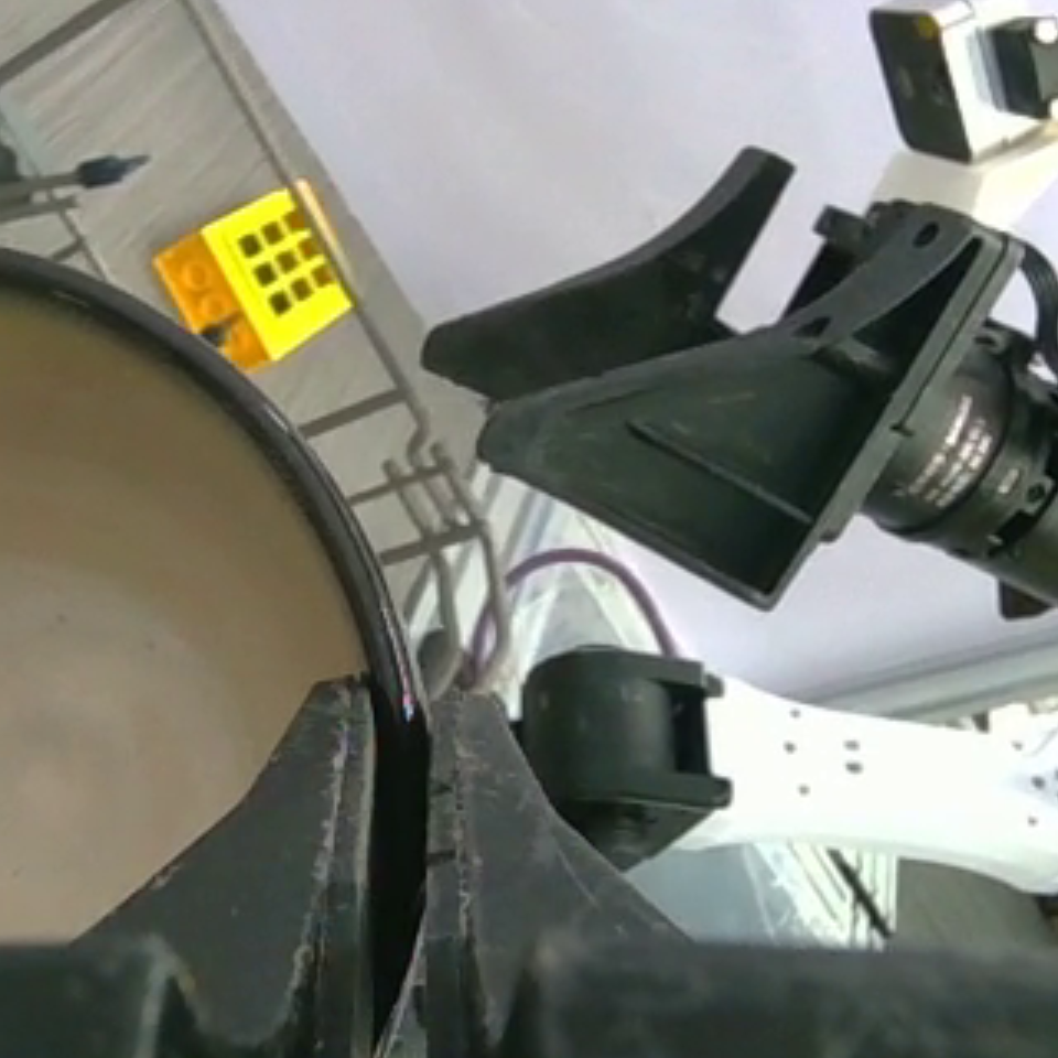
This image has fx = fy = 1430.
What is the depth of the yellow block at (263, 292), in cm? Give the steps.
Real size ≈ 6.5 cm
Edges: (225, 215), (292, 348)
Size in pixels = √((292 - 225)² + (348 - 215)²) = 149 px
Depth = focal length · real size / size in pixels = 1430 · 6.5 / 149 = 62.4 cm
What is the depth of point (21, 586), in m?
0.193
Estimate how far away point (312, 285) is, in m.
0.669
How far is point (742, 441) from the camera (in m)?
0.337
